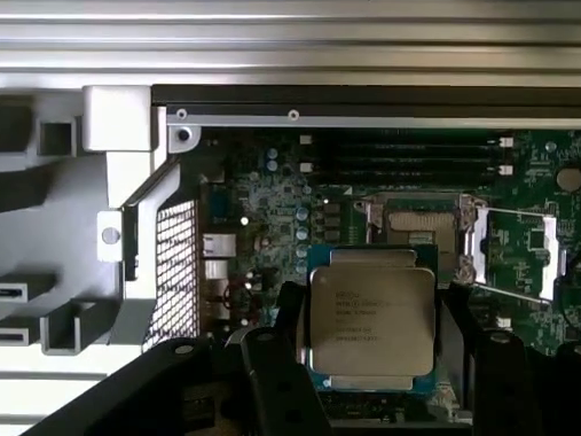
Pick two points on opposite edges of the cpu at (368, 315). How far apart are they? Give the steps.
True span: about 4.3 cm
Edge pixels: (367, 390), (370, 249)
Apparent span = sqrt((370 - 367)^2 + (390 - 249)^2) = 141 px
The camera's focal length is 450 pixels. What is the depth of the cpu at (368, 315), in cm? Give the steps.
Distance = focal length * true span / apparent span = 450 * 4.3 / 141 = 13.7 cm
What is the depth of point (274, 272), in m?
0.35
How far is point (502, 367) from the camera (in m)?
0.09
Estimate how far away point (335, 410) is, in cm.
32.0
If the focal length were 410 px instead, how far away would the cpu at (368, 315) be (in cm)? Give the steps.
Distance = focal length * true span / apparent span = 410 * 4.3 / 141 = 12.5 cm
